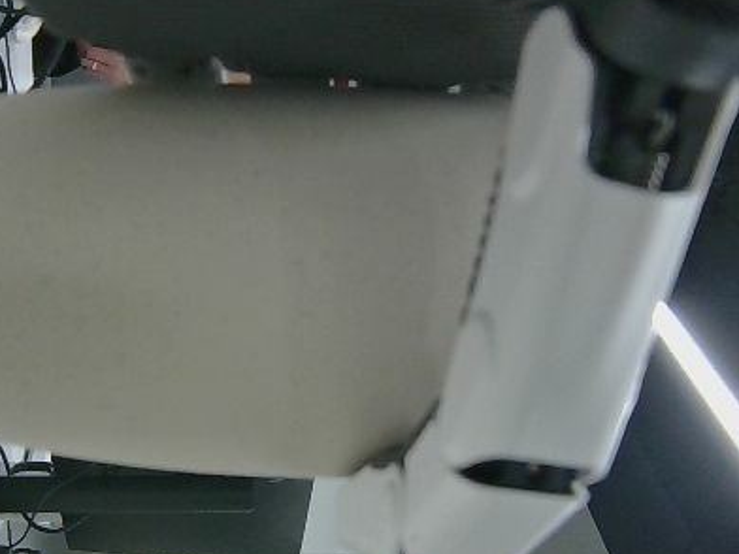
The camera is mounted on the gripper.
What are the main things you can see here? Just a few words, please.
Beige surface, white and black mechanical part, light strip, cables, a hand

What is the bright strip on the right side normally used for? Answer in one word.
Lighting

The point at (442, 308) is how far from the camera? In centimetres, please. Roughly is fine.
10 cm

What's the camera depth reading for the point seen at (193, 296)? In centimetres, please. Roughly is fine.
10 cm

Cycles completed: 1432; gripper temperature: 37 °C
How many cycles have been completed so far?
So far, 1432 cycles have been completed.

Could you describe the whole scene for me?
A large, smooth beige surface fills much of the view, with a glossy white and black mechanical part running down beside it on the right. Behind them is a dark background with a glowing strip on the right, and some cables show at the left edge. Part of a person's hand is visible near the top left.

